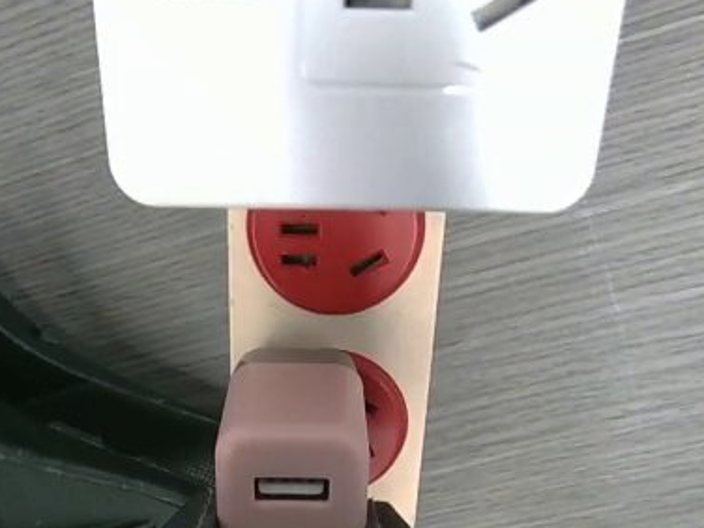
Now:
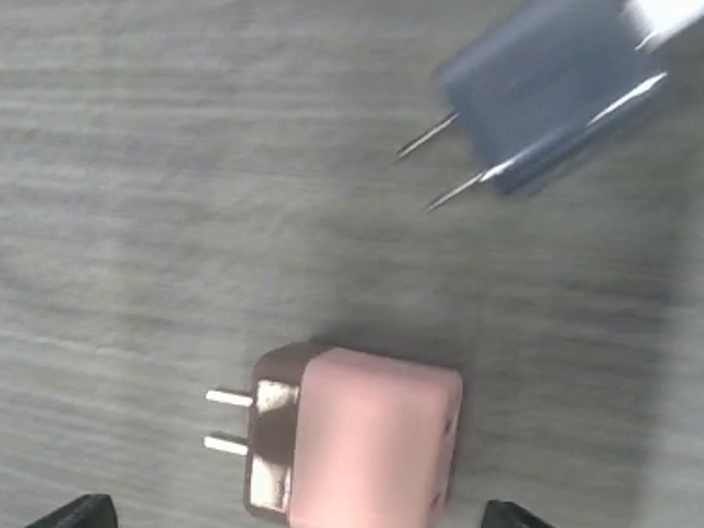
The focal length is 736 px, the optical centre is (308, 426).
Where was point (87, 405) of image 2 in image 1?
out of view
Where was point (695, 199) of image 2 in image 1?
out of view
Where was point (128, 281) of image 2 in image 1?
out of view
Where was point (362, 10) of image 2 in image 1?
out of view
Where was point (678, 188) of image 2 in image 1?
out of view
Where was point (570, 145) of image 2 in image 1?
out of view
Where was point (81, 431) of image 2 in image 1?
out of view
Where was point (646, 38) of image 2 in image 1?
out of view
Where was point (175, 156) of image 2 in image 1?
out of view
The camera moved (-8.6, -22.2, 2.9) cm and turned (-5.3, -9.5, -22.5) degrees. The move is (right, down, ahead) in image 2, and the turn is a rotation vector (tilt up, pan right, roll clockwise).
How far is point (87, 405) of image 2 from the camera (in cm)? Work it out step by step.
Same point in image 1: out of view, so can't triangulate
Depth ~ 22.2 cm
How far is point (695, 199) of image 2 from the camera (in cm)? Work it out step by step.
Same point in image 1: out of view, so can't triangulate
Depth ~ 14.7 cm
